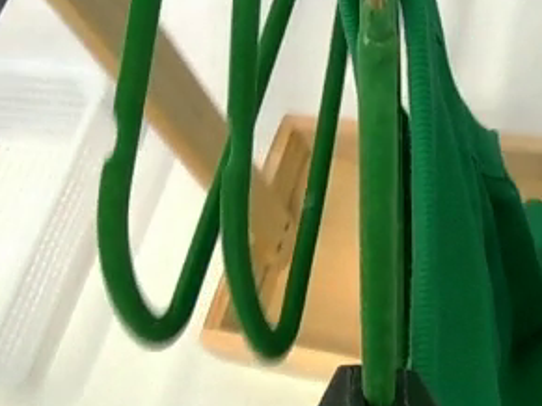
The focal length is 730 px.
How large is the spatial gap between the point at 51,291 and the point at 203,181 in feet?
0.83

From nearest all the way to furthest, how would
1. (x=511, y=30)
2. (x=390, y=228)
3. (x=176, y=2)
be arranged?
(x=390, y=228), (x=511, y=30), (x=176, y=2)

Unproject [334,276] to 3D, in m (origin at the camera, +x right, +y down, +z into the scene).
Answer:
(0.058, 0.067, 0.663)

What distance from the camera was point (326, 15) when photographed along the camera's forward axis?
2.749 feet

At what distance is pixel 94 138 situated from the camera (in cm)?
74.6

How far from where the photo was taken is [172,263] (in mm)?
743

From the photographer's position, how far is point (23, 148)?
35.34 inches

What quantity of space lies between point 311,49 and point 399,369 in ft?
2.37

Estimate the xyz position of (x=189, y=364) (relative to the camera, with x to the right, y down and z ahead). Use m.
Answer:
(-0.074, 0.148, 0.678)

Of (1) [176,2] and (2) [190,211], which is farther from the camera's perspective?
(1) [176,2]

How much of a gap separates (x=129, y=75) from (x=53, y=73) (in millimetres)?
565

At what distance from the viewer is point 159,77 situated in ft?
1.64

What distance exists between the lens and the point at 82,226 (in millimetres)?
764

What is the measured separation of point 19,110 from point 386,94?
816 millimetres

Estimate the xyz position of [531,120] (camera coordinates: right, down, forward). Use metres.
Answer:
(0.247, -0.080, 0.675)

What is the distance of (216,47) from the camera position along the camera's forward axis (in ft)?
2.87

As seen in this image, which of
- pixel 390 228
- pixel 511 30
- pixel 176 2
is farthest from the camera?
pixel 176 2

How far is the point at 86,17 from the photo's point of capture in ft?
1.44

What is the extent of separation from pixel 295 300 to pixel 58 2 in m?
0.24

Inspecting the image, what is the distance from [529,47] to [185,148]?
0.38 metres

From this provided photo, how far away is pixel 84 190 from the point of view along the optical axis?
2.472 feet

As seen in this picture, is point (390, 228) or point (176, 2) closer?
point (390, 228)

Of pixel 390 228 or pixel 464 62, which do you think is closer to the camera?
pixel 390 228
